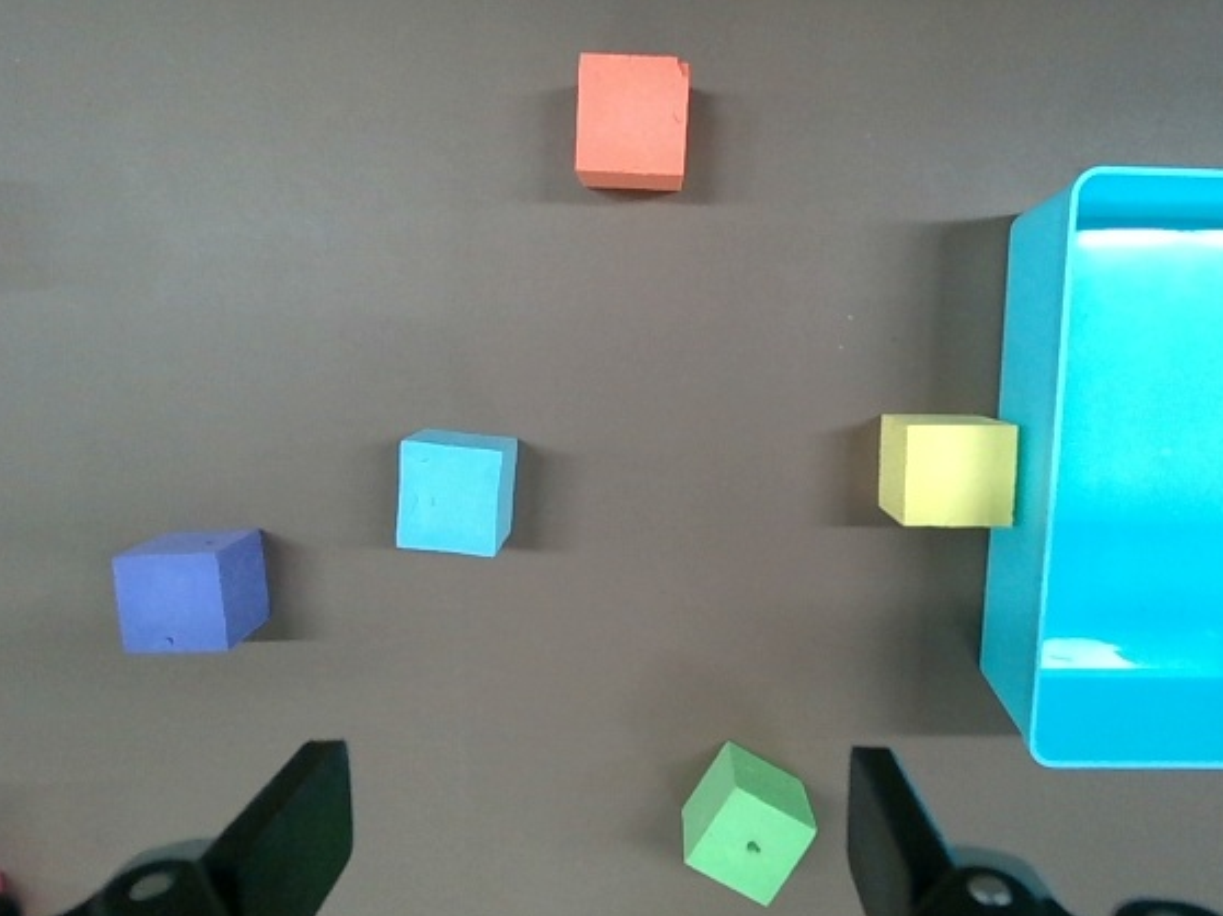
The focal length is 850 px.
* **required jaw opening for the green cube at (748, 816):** 79mm
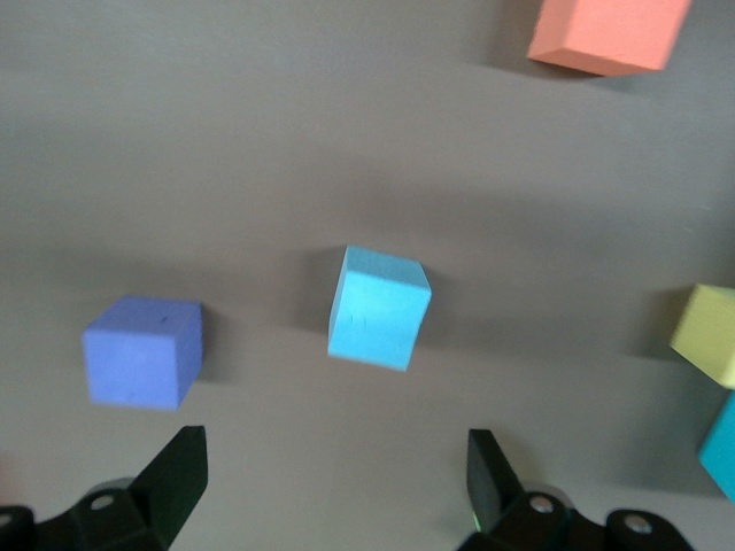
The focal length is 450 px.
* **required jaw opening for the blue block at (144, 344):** 83mm
